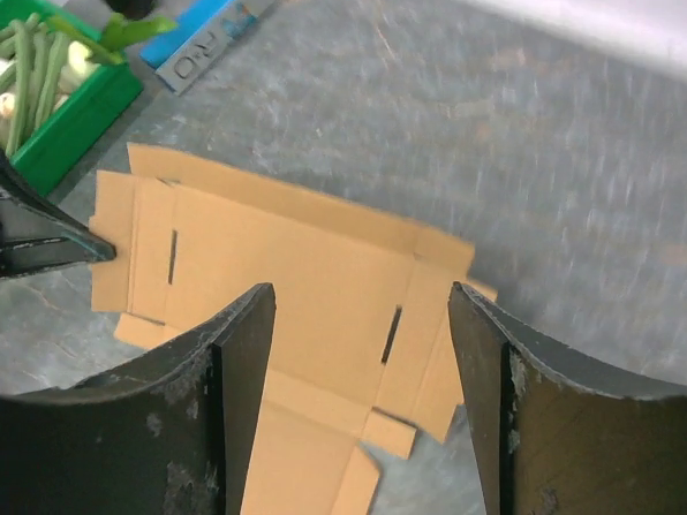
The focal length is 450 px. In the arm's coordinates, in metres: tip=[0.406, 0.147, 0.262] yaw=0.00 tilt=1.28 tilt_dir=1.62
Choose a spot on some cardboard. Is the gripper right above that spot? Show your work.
Cardboard: pixel (362, 364)
Spot straight below the gripper: (409, 369)
Gap right in the picture ~ -0.038 m
Gap up in the picture ~ 0.005 m
Picture right, in the arm's axes = (cos(yaw), sin(yaw)) = (cos(0.00), sin(0.00)) = (1.000, 0.000)
Picture up, in the arm's axes = (-sin(yaw), cos(yaw)) = (0.000, 1.000)
Move = gap right * picture right + gap up * picture up = -0.038 * (1.000, 0.000) + 0.005 * (0.000, 1.000) = (-0.038, 0.005) m
Goal = tip + move = (0.406, 0.147) + (-0.038, 0.005) = (0.368, 0.152) m
Distance to move = sqrt((-0.038)**2 + 0.005**2) = 0.038 m
Lined up (within 0.02 m)? 0.038 >= 0.02, so no
